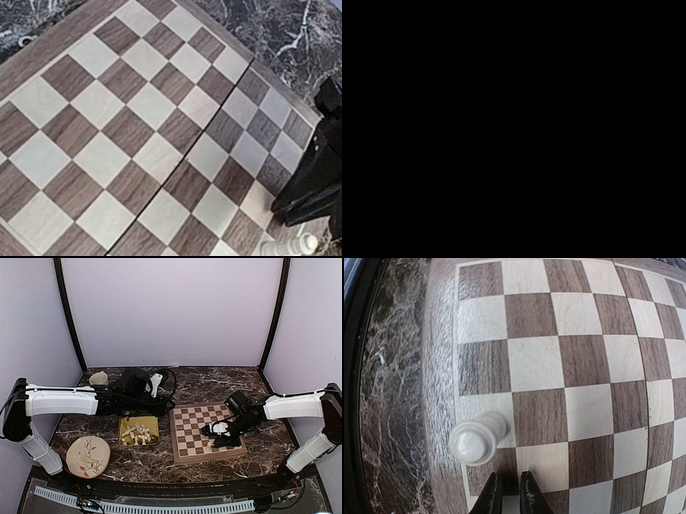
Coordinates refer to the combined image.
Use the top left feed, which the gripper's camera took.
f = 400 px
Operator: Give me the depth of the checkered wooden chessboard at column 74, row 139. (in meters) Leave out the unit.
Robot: 0.27
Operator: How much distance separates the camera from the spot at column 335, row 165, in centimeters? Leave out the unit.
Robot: 26
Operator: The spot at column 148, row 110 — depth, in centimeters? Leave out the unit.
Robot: 30
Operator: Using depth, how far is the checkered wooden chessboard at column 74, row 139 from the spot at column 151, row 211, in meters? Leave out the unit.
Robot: 0.07
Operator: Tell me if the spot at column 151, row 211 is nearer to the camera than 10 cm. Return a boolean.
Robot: false
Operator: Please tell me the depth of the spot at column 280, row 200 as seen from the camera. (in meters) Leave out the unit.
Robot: 0.30
